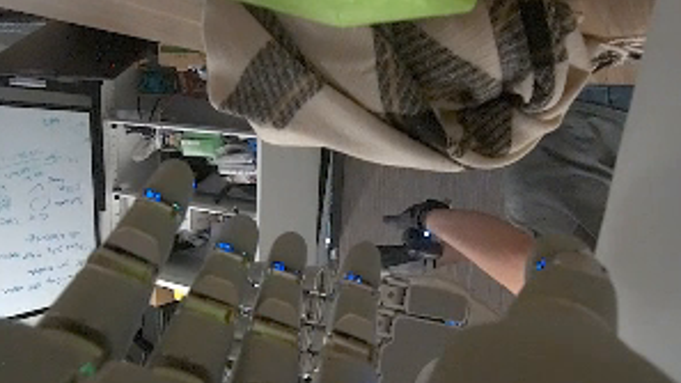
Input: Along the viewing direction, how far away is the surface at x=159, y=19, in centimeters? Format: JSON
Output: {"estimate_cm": 54.3}
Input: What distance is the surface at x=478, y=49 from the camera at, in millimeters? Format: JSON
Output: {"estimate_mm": 317}
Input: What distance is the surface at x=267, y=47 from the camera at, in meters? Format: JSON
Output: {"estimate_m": 0.324}
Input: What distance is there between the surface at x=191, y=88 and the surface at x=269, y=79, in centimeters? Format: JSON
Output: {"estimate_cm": 178.5}
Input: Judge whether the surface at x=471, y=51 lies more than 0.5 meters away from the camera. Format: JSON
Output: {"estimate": false}
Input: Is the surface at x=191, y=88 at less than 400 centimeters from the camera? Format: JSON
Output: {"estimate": true}
